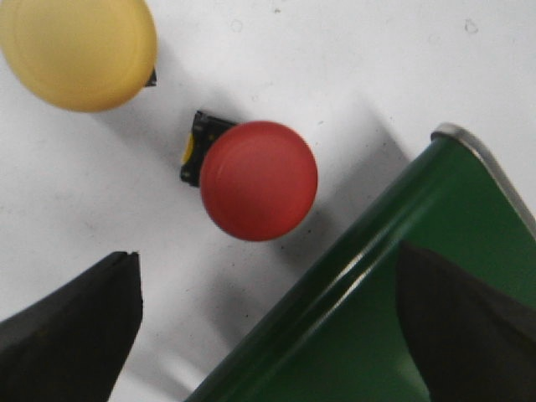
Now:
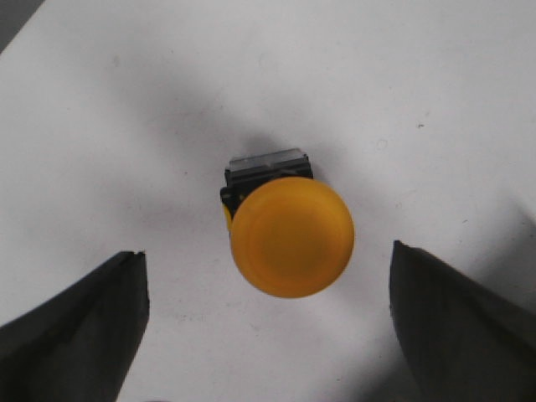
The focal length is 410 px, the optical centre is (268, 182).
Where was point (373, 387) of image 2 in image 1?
[227, 298]
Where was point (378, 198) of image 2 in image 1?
[232, 87]
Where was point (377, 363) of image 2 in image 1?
[230, 271]
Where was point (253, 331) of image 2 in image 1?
[88, 230]
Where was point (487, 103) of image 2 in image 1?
out of view
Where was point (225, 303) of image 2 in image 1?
[53, 195]
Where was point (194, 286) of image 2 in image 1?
[12, 170]
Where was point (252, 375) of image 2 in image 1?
hidden
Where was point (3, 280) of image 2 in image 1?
out of view
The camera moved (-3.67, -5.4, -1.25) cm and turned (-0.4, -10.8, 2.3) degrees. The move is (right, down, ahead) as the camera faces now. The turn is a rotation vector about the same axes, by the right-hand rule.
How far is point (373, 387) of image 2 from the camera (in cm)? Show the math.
In image 1: (227, 298)
Lens distortion: small
Corrected for the turn = (227, 298) rotated by (0.4, 10.8, -2.3) degrees = (309, 295)
Disparity in y = 295 - 387 = -92 px
Pixels from centre = 295 - 182 = 113 px
Depth = (focal length * move down - pixels from centre * move ahead) / disparity = (410 * (-5.4) - 113 * (-1.25)) / (-92) = (-2214 - (-141.25)) / (-92) = -2072.75 / (-92) = 22.5 cm
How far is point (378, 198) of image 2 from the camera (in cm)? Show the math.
In image 1: (232, 87)
Lens distortion: small
Corrected for the turn = (232, 87) rotated by (0.4, 10.8, -2.3) degrees = (306, 84)
Disparity in y = 84 - 198 = -114 px
Pixels from centre = 84 - 182 = -98 px
Depth = (focal length * move down - pixels from centre * move ahead) / disparity = (410 * (-5.4) - (-98) * (-1.25)) / (-114) = (-2214 - 122.5) / (-114) = -2336.5 / (-114) = 20.5 cm
